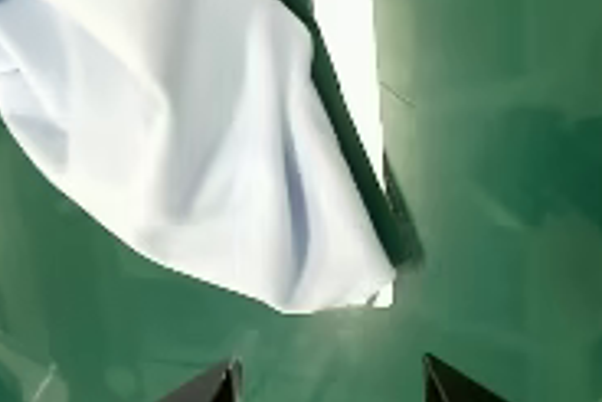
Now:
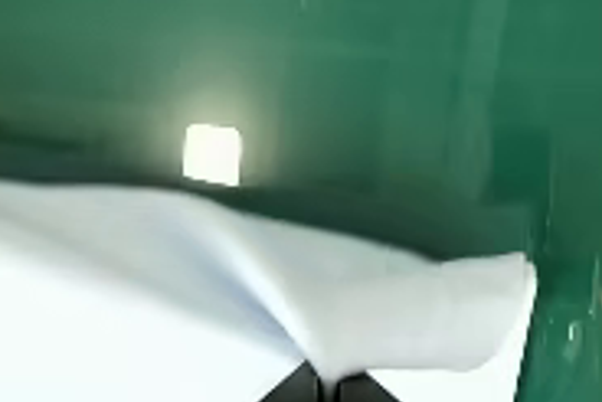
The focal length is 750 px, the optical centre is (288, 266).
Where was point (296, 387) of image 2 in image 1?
on the gripper
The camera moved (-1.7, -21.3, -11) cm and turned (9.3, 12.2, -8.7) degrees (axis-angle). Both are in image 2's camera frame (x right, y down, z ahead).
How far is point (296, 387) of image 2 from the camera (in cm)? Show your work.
Match in image 1: it moves with the camera, so can't triangulate
Depth by eye ≈ 14.9 cm
